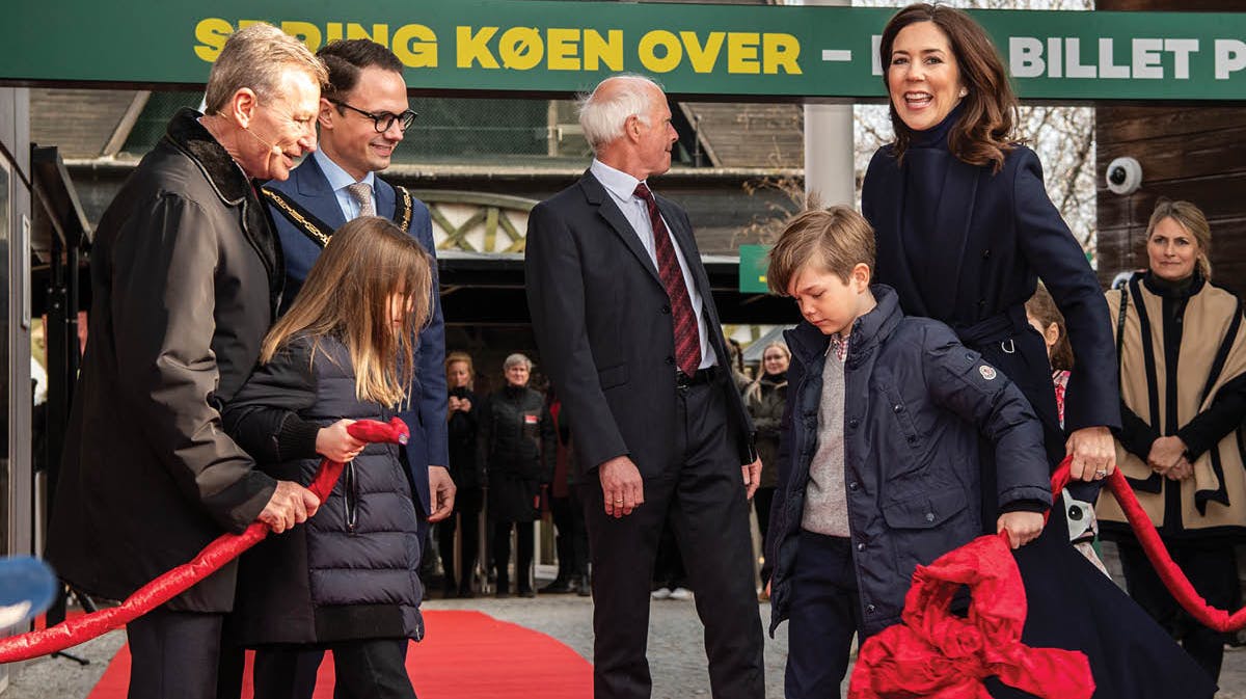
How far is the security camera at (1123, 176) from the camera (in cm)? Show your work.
Edge pixels: (1123, 156), (1123, 195)
Real size ≈ 23.0 cm
Apparent size = 195 - 156 = 39 px
Focal length ≈ 1770 px
Distance from the camera = focal length × real size / apparent size = 1770 × 23.0 / 39 = 1043.8 cm
